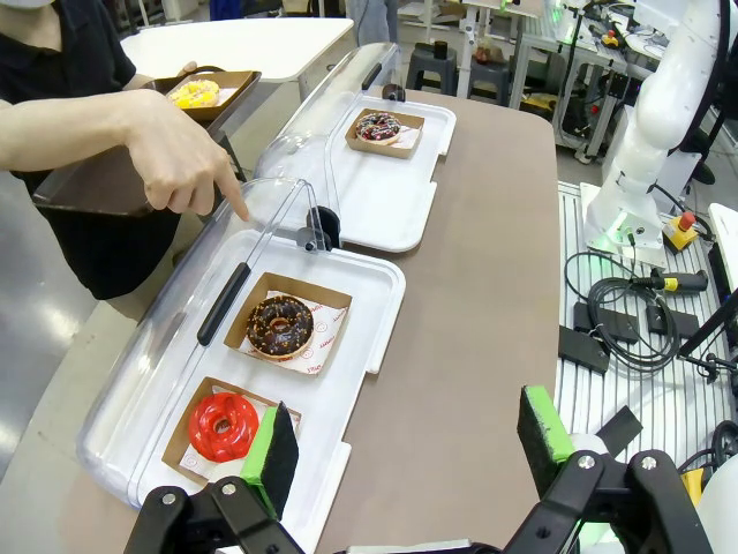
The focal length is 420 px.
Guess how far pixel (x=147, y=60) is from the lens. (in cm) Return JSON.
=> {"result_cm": 128.0}
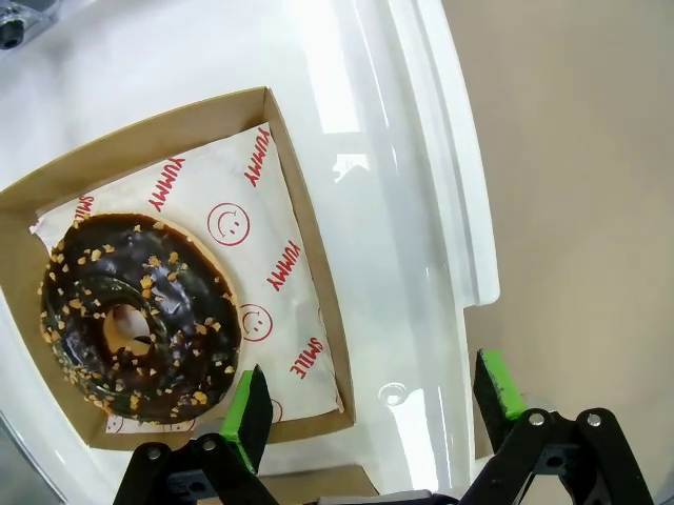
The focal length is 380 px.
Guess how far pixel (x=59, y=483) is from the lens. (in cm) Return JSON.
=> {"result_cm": 18.8}
